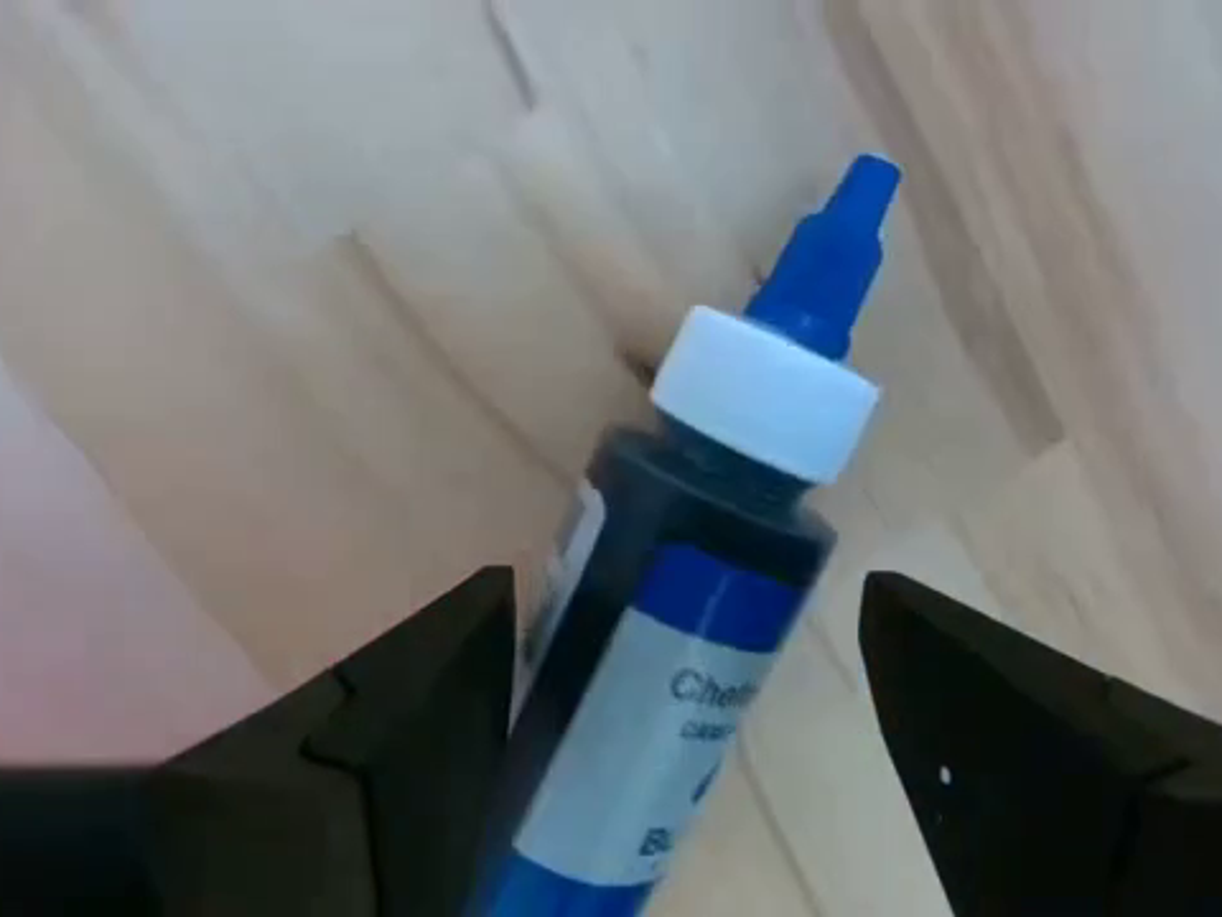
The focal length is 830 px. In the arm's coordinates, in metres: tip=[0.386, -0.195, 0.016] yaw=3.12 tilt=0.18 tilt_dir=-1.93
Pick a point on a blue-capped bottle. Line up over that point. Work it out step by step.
Blue-capped bottle: pixel (696, 546)
Spot straight below the gripper: (695, 604)
Error right in the image ≈ -0.003 m
Error up in the image ≈ 0.013 m
Image right, in the arm's axes = (cos(yaw), sin(yaw)) = (cos(3.12), sin(3.12)) = (-1.000, 0.022)
Image up, in the arm's axes = (-sin(yaw), cos(yaw)) = (-0.022, -1.000)
Move = error right * image right + error up * image up = -0.003 * (-1.000, 0.022) + 0.013 * (-0.022, -1.000) = (0.003, -0.013) m
Target = tip + move = (0.386, -0.195) + (0.003, -0.013) = (0.389, -0.208) m
Length of the move = sqrt(0.003^2 + (-0.013)^2) = 0.013 m
Lined up before the move (within 0.02 m)? 0.013 < 0.02, so yes
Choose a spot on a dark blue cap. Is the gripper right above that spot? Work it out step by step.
Dark blue cap: pixel (813, 291)
Spot straight below the gripper: (695, 604)
Error right in the image ≈ 0.012 m
Error up in the image ≈ 0.040 m
Image right, in the arm's axes = (cos(yaw), sin(yaw)) = (cos(3.12), sin(3.12)) = (-1.000, 0.022)
Image up, in the arm's axes = (-sin(yaw), cos(yaw)) = (-0.022, -1.000)
Move = error right * image right + error up * image up = 0.012 * (-1.000, 0.022) + 0.040 * (-0.022, -1.000) = (-0.013, -0.040) m
Target = tip + move = (0.386, -0.195) + (-0.013, -0.040) = (0.373, -0.235) m
Length of the move = sqrt((-0.013)^2 + (-0.040)^2) = 0.042 m
Lined up (within 0.02 m)? 0.042 >= 0.02, so no
